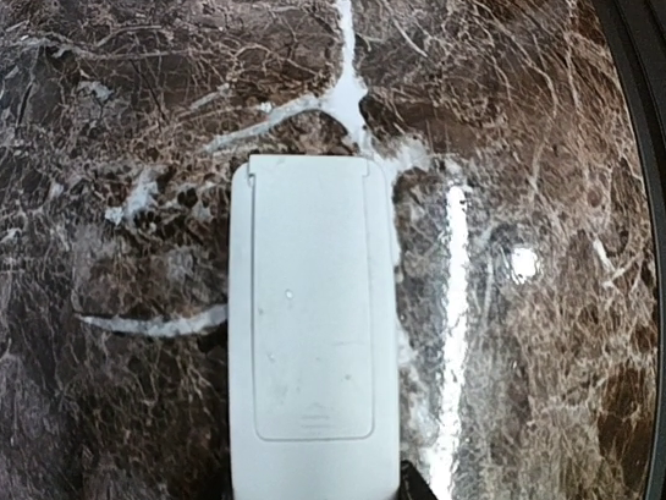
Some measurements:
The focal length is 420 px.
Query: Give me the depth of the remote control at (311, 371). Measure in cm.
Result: Approximately 8.1 cm.
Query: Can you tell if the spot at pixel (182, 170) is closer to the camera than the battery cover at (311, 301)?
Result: no
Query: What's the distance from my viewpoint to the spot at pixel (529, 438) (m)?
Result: About 0.101 m.
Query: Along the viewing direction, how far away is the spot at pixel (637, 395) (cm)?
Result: It's about 10.5 cm away.
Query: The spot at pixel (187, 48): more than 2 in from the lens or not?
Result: yes
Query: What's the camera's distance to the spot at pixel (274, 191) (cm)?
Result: The spot at pixel (274, 191) sits about 9.0 cm away.
